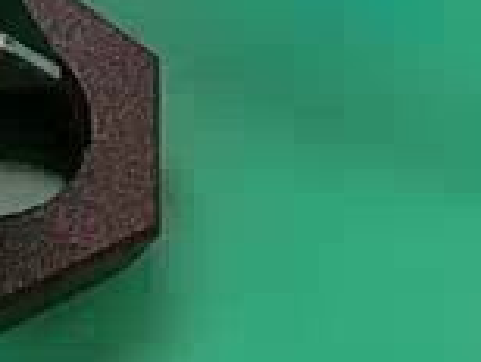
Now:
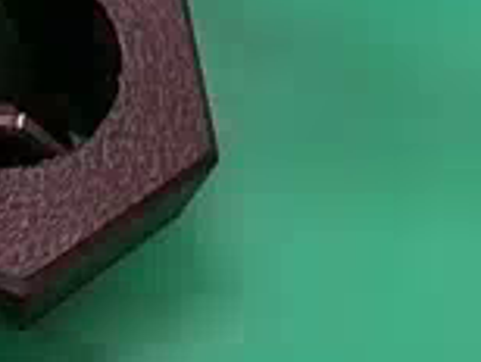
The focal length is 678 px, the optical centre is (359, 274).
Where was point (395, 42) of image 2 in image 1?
[325, 75]
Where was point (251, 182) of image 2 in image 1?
[185, 206]
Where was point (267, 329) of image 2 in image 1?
[197, 339]
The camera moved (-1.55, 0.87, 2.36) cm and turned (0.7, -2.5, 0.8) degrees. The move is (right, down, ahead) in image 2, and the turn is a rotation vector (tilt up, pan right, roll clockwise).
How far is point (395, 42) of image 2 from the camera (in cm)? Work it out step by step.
Match in image 1: (325, 75)
Lens distortion: small
With the camera's turn undone = (325, 75) rotated by (-0.7, 2.5, -0.8) degrees = (352, 85)
Parallax in x = 352 - 395 = -43 px
Pixels from centre = 352 - 359 = -7 px
Depth = (focal length × move right - pixels from centre × move ahead) / parallax = (678 × (-1.55) - (-7) × 2.36) / (-43) = (-1050.9 - (-16.52)) / (-43) = -1034.38 / (-43) = 24.1 cm
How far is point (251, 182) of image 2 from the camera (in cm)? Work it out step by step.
Match in image 1: (185, 206)
Lens distortion: small
With the camera's turn undone = (185, 206) rotated by (-0.7, 2.5, -0.8) degrees = (216, 217)
Parallax in x = 216 - 251 = -35 px
Pixels from centre = 216 - 359 = -143 px
Depth = (focal length × move right - pixels from centre × move ahead) / parallax = (678 × (-1.55) - (-143) × 2.36) / (-35) = (-1050.9 - (-337.48)) / (-35) = -713.42 / (-35) = 20.4 cm
